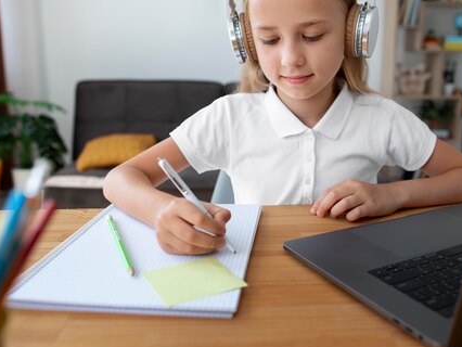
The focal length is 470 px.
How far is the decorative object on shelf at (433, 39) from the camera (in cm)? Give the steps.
Edge pixels: (432, 29), (432, 51)
Actual size ≈ 16.2 cm
Apparent size = 51 − 29 = 22 px
Distance from the camera = focal length × actual size / apparent size = 470 × 16.2 / 22 = 346.1 cm
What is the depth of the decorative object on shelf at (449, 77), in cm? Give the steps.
Edge pixels: (450, 60), (448, 95)
Actual size ≈ 28.1 cm
Apparent size = √((450 − 448)² + (95 − 60)²) = 35 px
Distance from the camera = focal length × actual size / apparent size = 470 × 28.1 / 35 = 377.3 cm
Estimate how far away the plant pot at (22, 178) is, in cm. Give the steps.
Edge pixels: (20, 168), (20, 188)
Actual size ≈ 12.0 cm
Apparent size = 188 − 168 = 20 px
Distance from the camera = focal length × actual size / apparent size = 470 × 12.0 / 20 = 282.0 cm
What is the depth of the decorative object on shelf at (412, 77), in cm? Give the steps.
Edge pixels: (397, 77), (430, 77)
Actual size ≈ 24.8 cm
Apparent size = 430 − 397 = 33 px
Distance from the camera = focal length × actual size / apparent size = 470 × 24.8 / 33 = 353.2 cm
